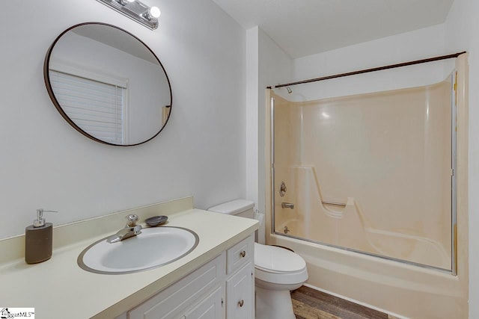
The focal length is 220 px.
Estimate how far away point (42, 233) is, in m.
0.78
